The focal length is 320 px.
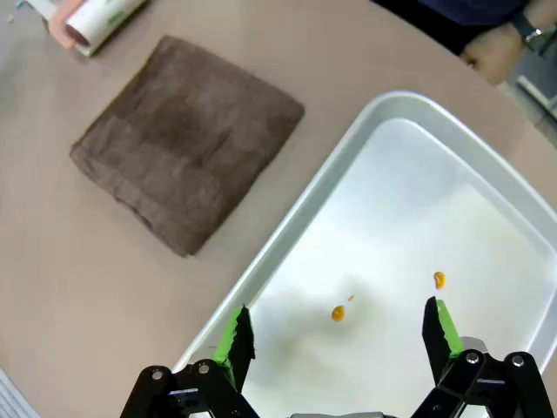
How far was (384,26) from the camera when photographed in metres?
0.280

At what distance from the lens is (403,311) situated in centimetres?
23.5

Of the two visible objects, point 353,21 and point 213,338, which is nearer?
point 213,338

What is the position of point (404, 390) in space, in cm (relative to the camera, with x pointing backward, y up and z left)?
(-22.3, -14.3, -10.9)

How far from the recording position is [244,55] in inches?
10.85

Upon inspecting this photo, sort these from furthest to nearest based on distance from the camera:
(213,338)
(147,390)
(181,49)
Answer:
(181,49) > (213,338) > (147,390)

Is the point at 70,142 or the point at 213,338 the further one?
the point at 70,142

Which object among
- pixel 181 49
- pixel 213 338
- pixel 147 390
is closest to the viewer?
pixel 147 390

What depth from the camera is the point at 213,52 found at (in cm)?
27.8

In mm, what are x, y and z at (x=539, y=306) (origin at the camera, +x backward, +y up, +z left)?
(-228, -88, -265)

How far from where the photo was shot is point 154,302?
240 millimetres

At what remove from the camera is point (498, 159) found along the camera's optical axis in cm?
23.6

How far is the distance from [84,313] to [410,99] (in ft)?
1.114

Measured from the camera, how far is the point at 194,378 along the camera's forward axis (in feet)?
0.283

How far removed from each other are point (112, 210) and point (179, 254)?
7.5 centimetres

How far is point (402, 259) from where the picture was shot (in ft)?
0.794

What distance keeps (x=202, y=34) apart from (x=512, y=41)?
0.389 meters

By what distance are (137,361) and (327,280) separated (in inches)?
6.77

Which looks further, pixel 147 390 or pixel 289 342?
pixel 289 342

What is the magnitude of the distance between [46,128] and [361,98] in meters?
0.324

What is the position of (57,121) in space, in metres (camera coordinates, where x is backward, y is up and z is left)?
(-0.272, 0.103, 0.229)

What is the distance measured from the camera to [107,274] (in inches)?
9.63

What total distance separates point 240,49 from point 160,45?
7.9cm
